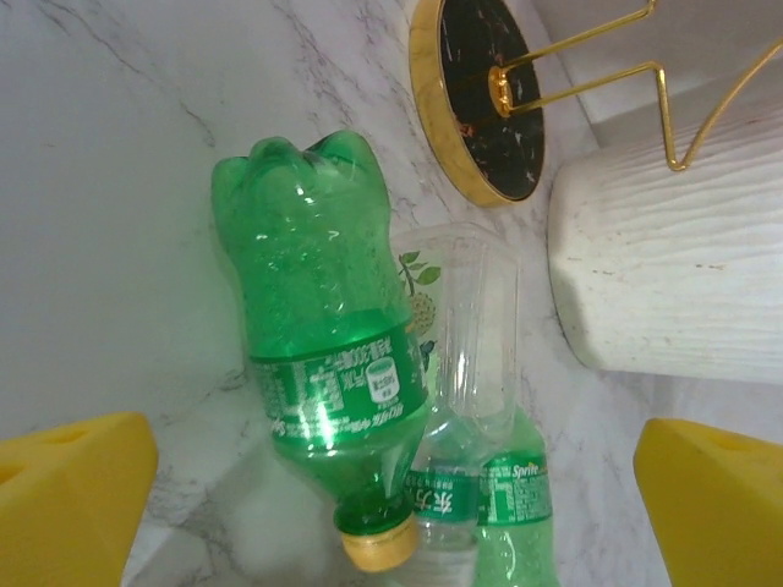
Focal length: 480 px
measured fingertip distance to the green bottle at (318, 306) ... 7 cm
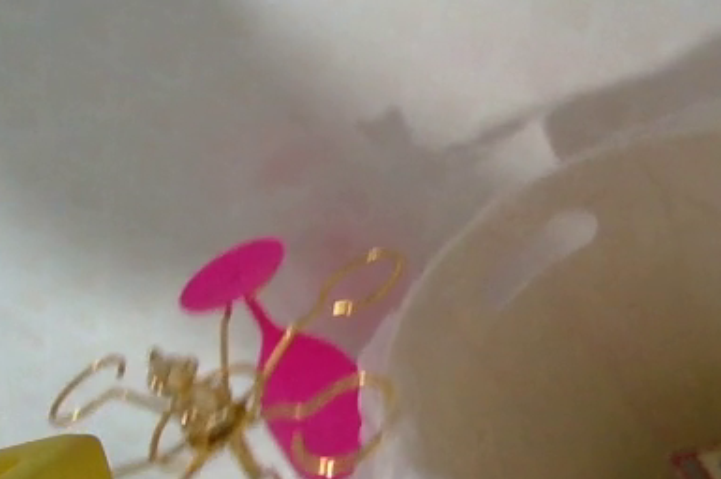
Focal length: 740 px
measured fingertip distance to the bin at (658, 300) ... 40 cm
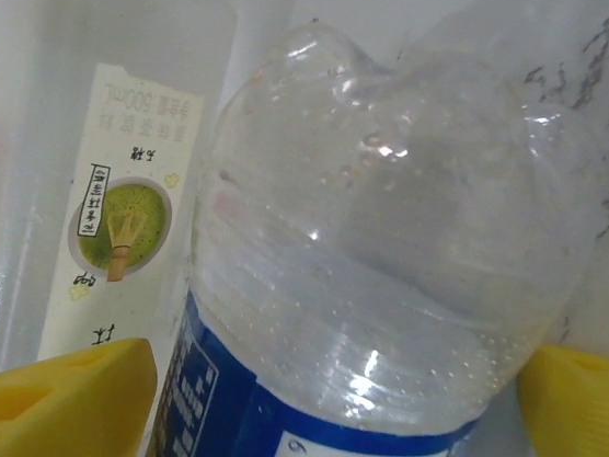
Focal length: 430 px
measured fingertip distance to the matcha label at (117, 216) ... 7 cm
